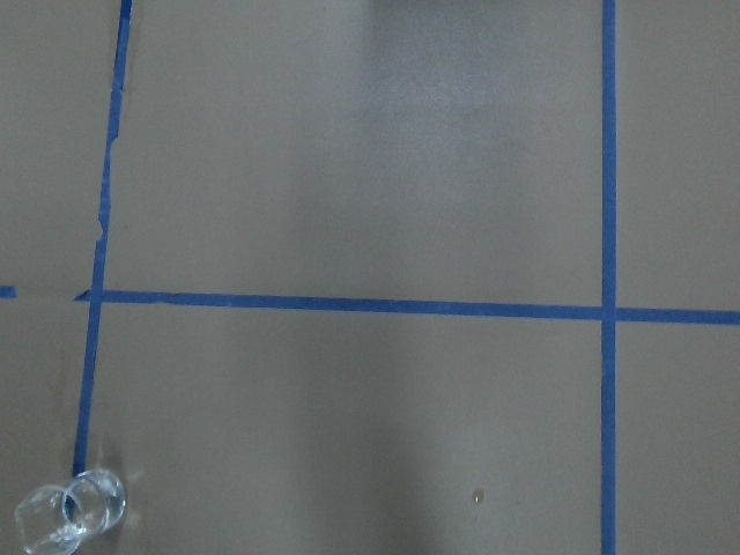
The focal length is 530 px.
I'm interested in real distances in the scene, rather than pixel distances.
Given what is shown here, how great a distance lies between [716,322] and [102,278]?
47.3cm

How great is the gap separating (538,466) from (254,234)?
0.28 m

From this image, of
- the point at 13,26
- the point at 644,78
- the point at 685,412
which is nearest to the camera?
the point at 685,412

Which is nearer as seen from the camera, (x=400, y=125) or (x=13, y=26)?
(x=400, y=125)

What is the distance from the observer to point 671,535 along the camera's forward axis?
37.5 centimetres

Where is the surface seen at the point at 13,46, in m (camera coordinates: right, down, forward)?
(-0.314, -0.201, 0.465)

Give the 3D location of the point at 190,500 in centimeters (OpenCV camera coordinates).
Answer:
(-13.9, 17.3, 41.1)

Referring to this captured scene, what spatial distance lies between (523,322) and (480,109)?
16.9 centimetres

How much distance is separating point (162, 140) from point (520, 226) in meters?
0.30

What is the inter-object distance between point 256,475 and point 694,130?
42.3cm

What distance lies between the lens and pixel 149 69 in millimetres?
450

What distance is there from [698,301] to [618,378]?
8.2 cm

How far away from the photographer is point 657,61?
410mm

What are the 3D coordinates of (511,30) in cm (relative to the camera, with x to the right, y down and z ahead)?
(11.1, -19.4, 42.3)

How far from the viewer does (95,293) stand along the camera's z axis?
43.5 cm

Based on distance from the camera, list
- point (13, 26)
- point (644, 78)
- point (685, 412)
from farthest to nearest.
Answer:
point (13, 26) > point (644, 78) > point (685, 412)

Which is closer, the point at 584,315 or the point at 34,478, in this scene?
the point at 584,315

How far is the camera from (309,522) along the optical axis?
0.40m

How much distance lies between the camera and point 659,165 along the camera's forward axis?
402 mm

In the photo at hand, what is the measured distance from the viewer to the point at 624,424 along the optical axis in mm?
386

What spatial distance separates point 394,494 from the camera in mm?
396

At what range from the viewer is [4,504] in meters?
0.42
